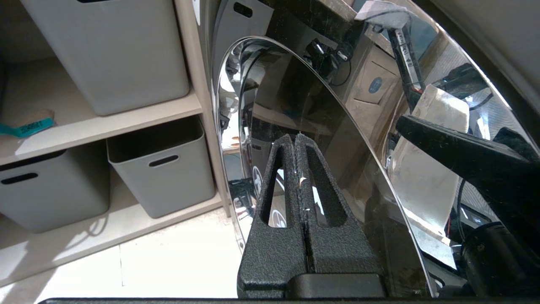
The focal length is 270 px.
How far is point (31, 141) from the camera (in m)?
0.597
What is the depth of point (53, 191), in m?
0.773
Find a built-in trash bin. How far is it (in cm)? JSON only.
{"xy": [158, 154], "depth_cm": 72.5}
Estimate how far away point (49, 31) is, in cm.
49.3
